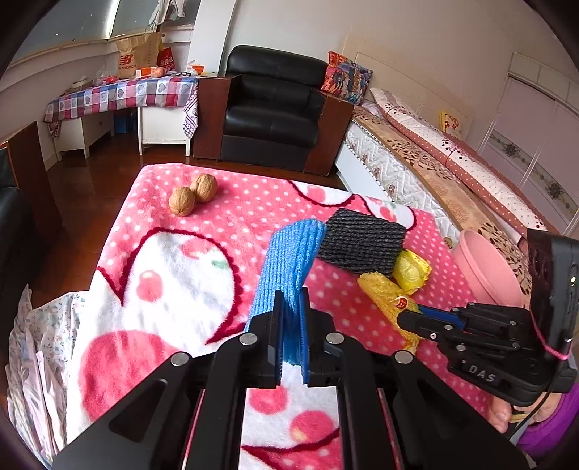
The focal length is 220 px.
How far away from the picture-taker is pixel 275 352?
75 mm

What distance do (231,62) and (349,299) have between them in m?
1.78

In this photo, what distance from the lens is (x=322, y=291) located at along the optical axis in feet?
0.72

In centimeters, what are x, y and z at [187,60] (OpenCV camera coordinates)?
(-84.3, -146.3, 123.8)

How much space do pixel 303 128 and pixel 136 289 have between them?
1262 mm

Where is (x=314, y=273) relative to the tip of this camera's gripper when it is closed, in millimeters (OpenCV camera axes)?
(26, 2, 104)

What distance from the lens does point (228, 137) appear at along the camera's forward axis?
1.17 m

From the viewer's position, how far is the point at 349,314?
0.21 metres

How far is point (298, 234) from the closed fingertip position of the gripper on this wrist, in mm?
38

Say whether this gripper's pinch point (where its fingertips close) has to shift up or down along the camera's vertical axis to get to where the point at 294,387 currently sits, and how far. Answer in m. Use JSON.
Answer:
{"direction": "down", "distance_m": 0.081}

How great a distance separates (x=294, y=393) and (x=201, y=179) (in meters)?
0.25

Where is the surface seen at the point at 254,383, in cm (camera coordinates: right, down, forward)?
(-1.2, 5.0, 6.5)

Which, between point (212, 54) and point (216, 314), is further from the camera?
point (212, 54)

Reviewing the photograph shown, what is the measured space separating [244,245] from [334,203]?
16.1 cm

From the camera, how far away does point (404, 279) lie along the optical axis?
0.797ft

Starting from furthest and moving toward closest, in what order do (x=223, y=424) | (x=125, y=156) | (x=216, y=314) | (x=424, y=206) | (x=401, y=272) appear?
(x=125, y=156), (x=424, y=206), (x=401, y=272), (x=216, y=314), (x=223, y=424)

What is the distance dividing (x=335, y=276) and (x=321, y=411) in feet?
0.47

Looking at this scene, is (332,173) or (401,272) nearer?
(401,272)

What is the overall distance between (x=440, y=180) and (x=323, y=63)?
4.451 feet

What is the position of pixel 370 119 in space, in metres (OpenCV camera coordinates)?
(0.492, -0.730, 1.165)

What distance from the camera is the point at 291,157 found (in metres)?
1.32

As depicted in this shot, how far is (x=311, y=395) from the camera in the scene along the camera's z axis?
14.2 centimetres

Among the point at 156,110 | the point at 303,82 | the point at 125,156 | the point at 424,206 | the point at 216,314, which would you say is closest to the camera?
the point at 216,314

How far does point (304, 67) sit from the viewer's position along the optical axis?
1.31m

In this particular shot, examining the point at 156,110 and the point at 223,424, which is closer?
the point at 223,424

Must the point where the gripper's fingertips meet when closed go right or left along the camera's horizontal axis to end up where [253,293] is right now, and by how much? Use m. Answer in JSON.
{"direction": "left", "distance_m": 0.034}

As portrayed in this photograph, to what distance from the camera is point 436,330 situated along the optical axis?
0.436 feet
